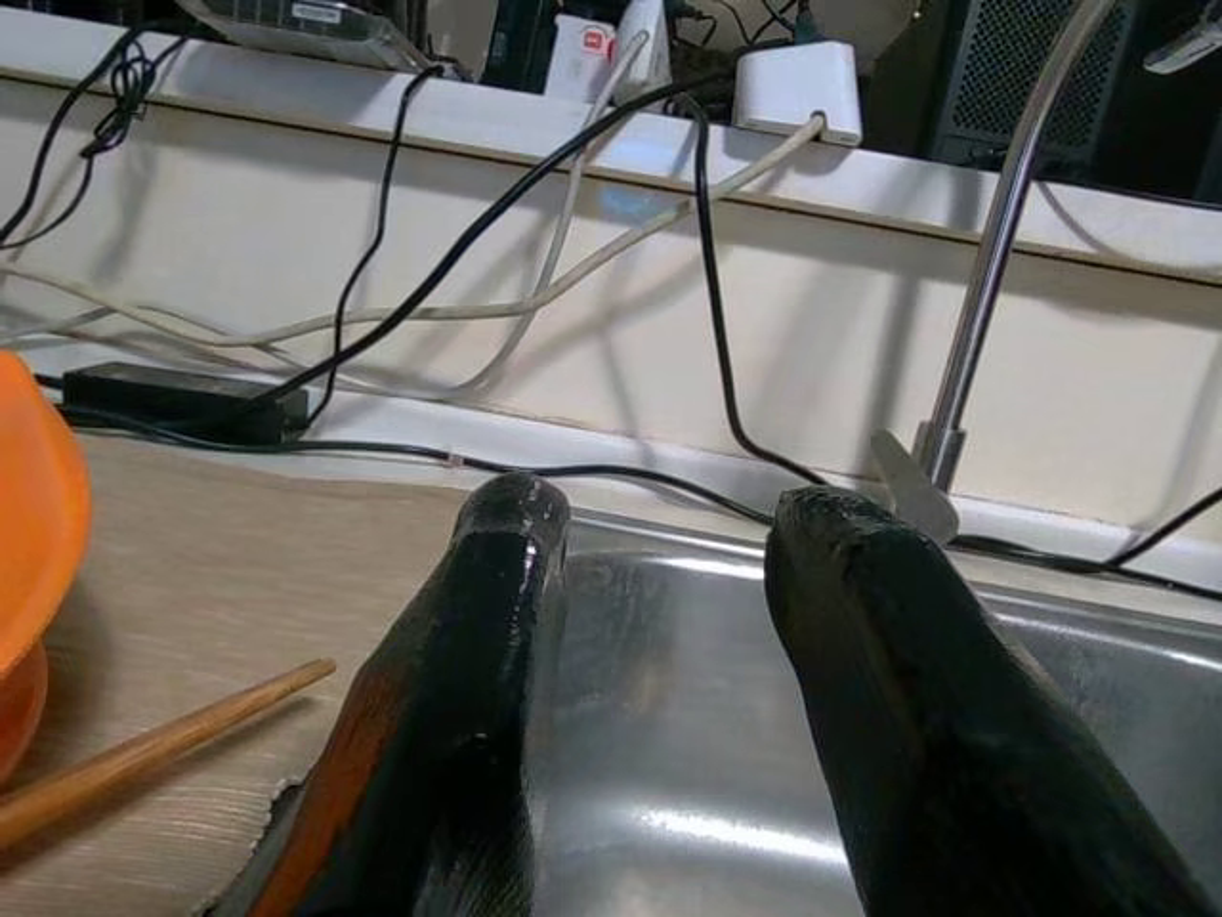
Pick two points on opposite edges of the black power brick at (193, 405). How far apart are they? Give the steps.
Actual span ~ 14.1 cm
Opposite edges: (64, 385), (304, 422)
Span in the image = sqrt((304 - 64)**2 + (422 - 385)**2) = 243 px
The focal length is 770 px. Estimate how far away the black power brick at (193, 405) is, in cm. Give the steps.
Distance from the camera = focal length * actual span / span in the image = 770 * 14.1 / 243 = 44.7 cm
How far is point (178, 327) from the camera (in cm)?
50.1
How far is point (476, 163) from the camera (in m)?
0.493
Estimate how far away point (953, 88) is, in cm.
54.4
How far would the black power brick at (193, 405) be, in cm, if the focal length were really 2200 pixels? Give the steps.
Distance from the camera = focal length * actual span / span in the image = 2200 * 14.1 / 243 = 127.7 cm
